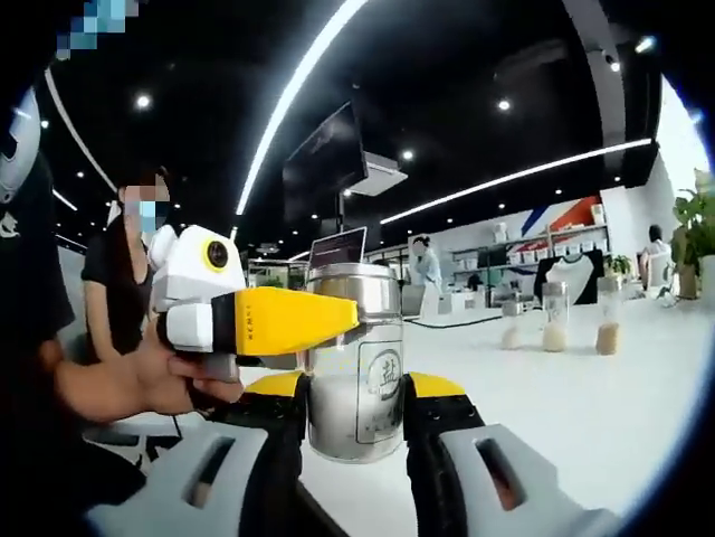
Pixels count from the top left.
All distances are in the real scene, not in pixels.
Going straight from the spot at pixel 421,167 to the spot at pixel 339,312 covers 13.8ft.
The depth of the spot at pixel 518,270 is 13.7ft.
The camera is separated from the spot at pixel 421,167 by 12.2ft.
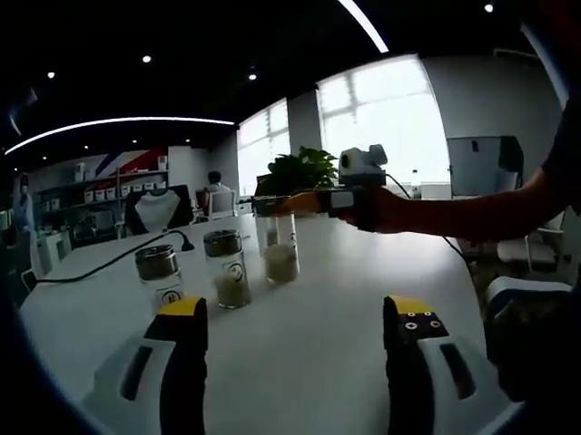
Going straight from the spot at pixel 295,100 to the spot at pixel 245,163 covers 6.0ft.
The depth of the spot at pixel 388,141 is 6.8ft.
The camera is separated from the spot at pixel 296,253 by 0.9ft.
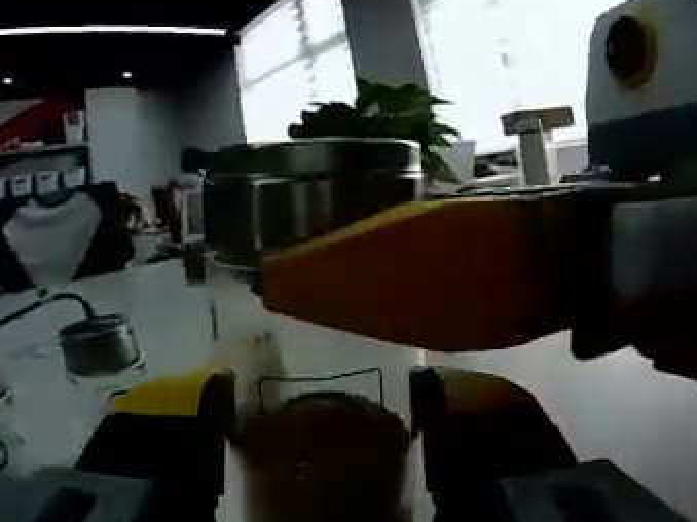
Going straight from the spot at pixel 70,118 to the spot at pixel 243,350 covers 17.5ft.
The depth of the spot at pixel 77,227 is 3.3ft.
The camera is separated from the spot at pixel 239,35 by 12.4ft.
